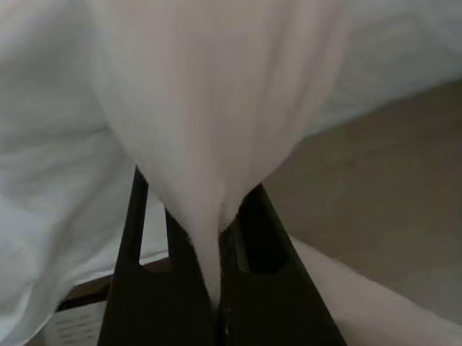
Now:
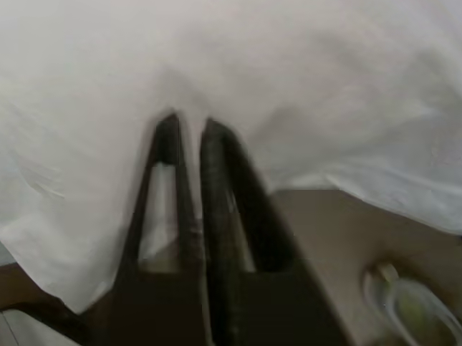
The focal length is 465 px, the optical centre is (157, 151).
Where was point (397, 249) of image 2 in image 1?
out of view
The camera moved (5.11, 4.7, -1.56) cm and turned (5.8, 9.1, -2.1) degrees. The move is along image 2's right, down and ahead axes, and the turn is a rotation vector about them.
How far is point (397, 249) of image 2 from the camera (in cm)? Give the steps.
Match in image 1: out of view, so can't triangulate
Depth by eye ≈ 85.5 cm
